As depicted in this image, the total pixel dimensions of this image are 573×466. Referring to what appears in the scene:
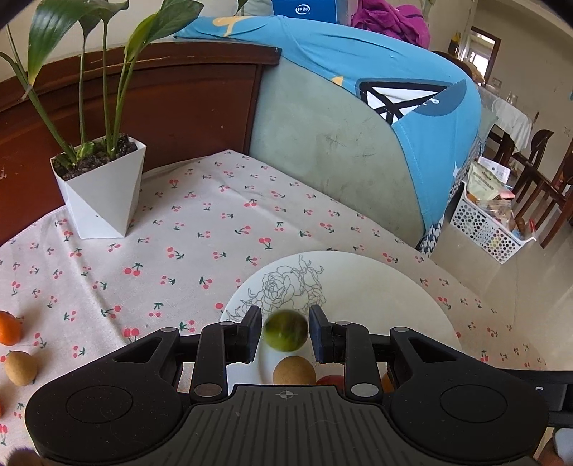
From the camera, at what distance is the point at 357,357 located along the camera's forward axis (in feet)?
0.25

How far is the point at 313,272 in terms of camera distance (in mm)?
232

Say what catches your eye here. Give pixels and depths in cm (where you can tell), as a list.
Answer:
- white plant pot (102,190): 18.9 cm
- brown fruit (21,367)
- orange fruit (9,328)
- sofa (340,150): 35.3 cm
- blurred green fruit (286,330): 13.7 cm
- white plate (376,286): 23.7 cm

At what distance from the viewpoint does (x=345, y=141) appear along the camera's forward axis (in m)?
0.34

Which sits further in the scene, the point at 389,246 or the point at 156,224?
the point at 389,246

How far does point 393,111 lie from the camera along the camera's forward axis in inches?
10.89

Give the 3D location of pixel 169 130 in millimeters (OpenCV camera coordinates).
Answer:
(-156, -155, 305)

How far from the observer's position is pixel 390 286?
238 mm

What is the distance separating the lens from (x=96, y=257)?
0.21 m

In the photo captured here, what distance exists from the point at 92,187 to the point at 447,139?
0.37m

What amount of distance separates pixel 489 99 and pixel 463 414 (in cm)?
241.2

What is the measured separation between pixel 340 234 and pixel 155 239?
0.20 m

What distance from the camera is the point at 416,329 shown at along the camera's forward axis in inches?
8.29

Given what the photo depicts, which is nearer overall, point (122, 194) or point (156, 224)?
point (122, 194)

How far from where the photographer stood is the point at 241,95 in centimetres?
35.8

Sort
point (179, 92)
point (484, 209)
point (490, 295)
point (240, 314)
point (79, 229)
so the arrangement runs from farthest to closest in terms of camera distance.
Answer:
point (484, 209)
point (490, 295)
point (179, 92)
point (79, 229)
point (240, 314)

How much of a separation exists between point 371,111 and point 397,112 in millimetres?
36

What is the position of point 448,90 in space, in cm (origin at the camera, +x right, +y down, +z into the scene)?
(18.1, -17.8, 22.4)
